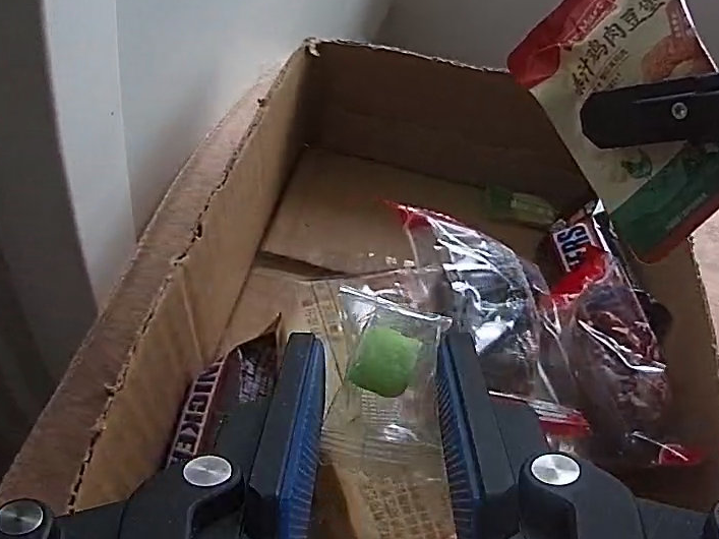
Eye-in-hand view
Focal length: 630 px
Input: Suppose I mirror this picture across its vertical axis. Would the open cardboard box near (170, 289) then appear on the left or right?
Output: right
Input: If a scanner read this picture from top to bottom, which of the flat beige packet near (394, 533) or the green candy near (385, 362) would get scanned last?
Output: the flat beige packet
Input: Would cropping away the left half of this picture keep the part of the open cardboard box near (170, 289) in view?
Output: no
